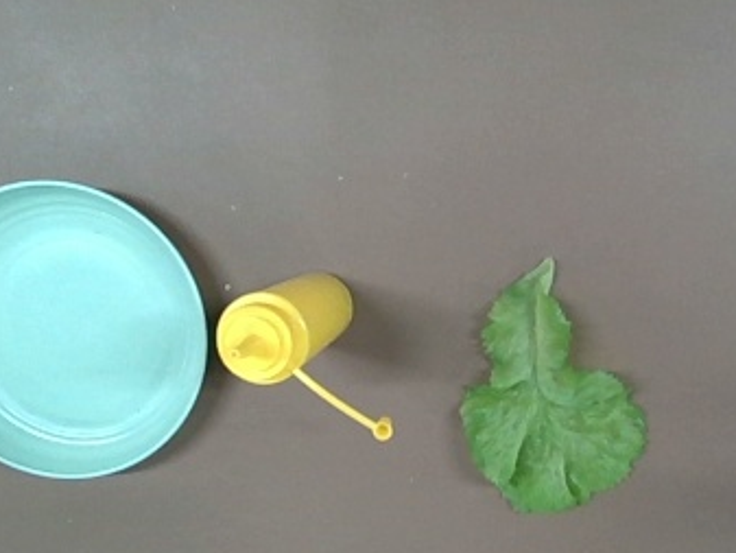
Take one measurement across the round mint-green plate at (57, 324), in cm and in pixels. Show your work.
True span ≈ 19.7 cm
Edge pixels: (57, 182), (57, 477)
Span in the image = 477 − 182 = 295 px
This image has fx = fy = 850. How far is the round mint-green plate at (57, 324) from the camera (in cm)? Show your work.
Distance = focal length × true span ÷ span in the image = 850 × 19.7 ÷ 295 = 56.8 cm
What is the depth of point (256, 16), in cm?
53.6
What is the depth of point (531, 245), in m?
0.556
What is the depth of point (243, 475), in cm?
58.8
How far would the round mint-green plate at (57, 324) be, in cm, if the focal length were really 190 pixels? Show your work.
Distance = focal length × true span ÷ span in the image = 190 × 19.7 ÷ 295 = 12.7 cm
